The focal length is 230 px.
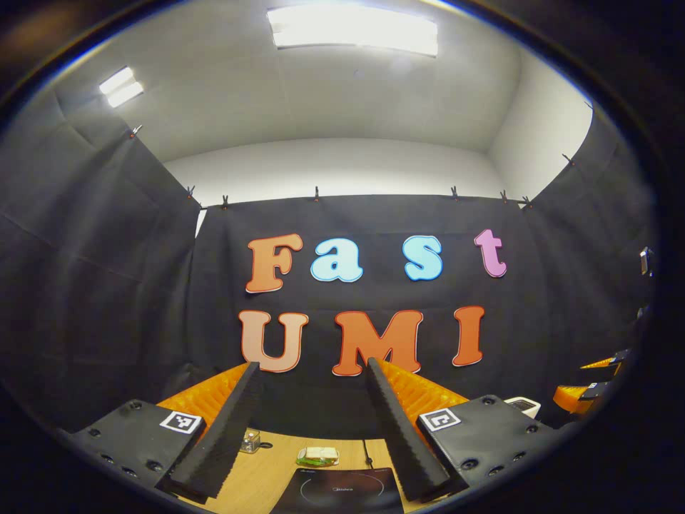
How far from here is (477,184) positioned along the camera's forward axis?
204.6 centimetres

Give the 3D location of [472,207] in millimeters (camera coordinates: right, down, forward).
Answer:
(754, -316, 1116)

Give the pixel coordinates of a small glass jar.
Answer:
(250,441)

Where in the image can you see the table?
(264,475)

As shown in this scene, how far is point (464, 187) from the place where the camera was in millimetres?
2014

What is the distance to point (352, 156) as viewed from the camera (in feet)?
7.097

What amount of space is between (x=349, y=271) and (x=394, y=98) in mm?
2057

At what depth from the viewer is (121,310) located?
46.8cm

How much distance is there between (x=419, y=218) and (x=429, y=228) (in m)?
0.076

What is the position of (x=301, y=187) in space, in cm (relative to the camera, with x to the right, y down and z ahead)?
(-36.7, -74.2, 199.6)

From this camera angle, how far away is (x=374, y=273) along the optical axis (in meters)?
0.945

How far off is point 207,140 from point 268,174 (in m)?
1.016

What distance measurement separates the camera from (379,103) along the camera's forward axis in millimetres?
1765

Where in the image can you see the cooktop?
(340, 491)

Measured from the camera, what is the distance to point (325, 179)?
2.033 meters

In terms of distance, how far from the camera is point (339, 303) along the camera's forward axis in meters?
0.890

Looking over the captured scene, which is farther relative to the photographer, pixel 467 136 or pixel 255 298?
pixel 467 136

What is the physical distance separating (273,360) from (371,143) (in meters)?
2.505

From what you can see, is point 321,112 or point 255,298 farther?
point 321,112

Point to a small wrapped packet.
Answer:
(318,455)

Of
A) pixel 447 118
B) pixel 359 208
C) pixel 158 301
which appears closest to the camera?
pixel 158 301
